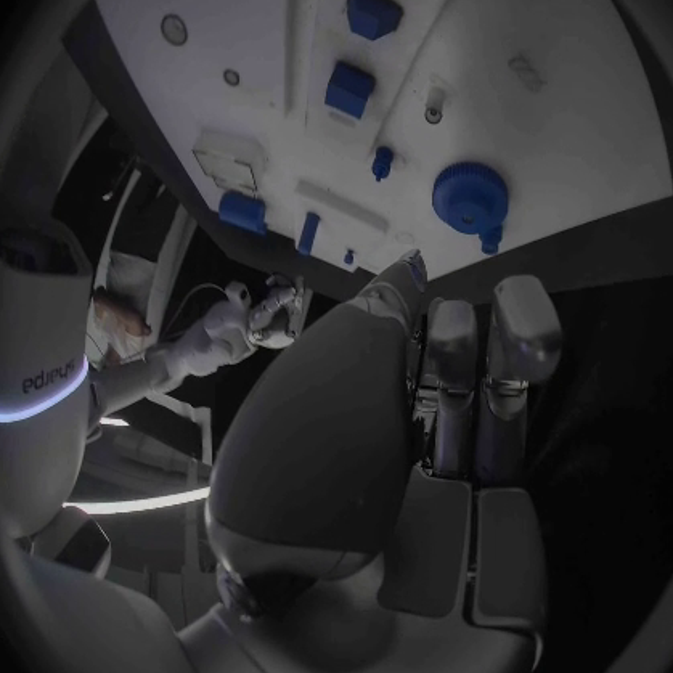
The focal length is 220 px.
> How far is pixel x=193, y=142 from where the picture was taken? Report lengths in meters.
0.183
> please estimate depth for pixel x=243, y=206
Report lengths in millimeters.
267
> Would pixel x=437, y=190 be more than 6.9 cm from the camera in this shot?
Yes
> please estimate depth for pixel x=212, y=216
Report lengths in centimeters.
41.0
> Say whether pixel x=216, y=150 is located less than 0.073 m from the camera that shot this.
No
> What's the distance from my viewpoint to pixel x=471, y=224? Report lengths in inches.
5.8
